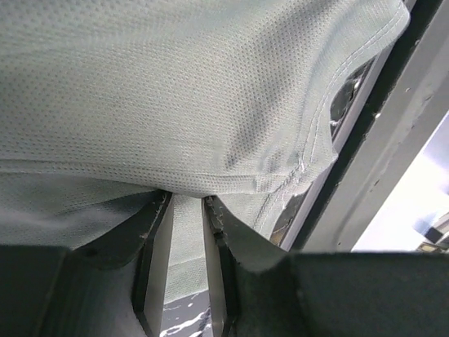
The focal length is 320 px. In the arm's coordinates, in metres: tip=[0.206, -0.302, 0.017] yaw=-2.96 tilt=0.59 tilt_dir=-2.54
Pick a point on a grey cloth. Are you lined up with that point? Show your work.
Grey cloth: at (91, 80)
Where the gripper would land: (184, 197)
Error right in the image ≈ -0.032 m
Error up in the image ≈ 0.064 m
Image right, in the arm's axes = (cos(yaw), sin(yaw)) = (cos(-2.96), sin(-2.96)) = (-0.984, -0.181)
Image up, in the arm's axes = (-sin(yaw), cos(yaw)) = (0.181, -0.984)
Move = error right × image right + error up × image up = -0.032 × (-0.984, -0.181) + 0.064 × (0.181, -0.984) = (0.043, -0.057) m
Target = tip + move = (0.206, -0.302) + (0.043, -0.057) = (0.249, -0.359) m
Distance to move = √(0.043² + (-0.057)²) = 0.071 m
Lined up (within 0.02 m)? 0.071 ≥ 0.02, so no
